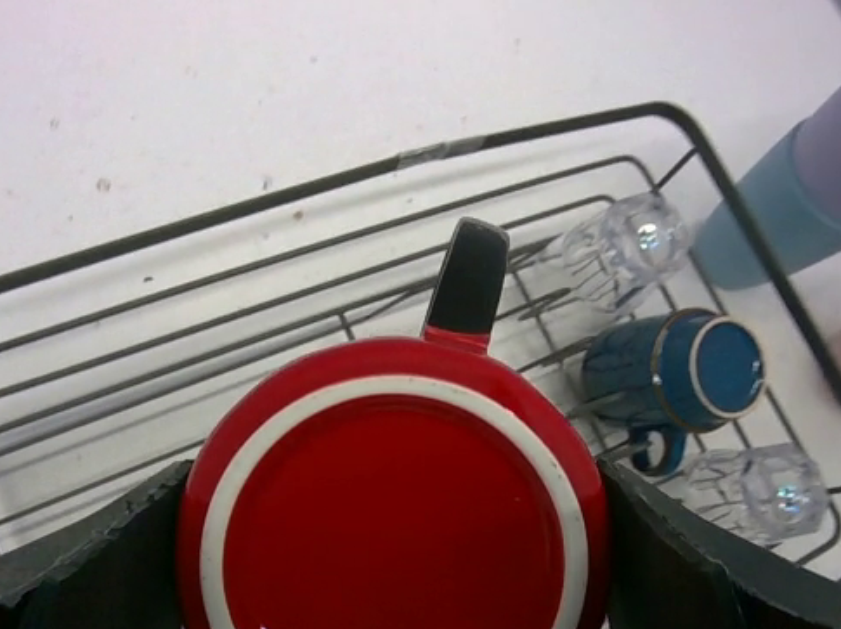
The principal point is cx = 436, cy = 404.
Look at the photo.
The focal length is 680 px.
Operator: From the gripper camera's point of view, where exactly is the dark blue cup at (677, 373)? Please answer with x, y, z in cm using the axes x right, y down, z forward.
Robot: (11.6, -1.5, 32.4)
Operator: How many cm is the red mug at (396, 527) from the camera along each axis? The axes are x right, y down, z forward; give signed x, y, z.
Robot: (-0.7, 2.3, 12.6)
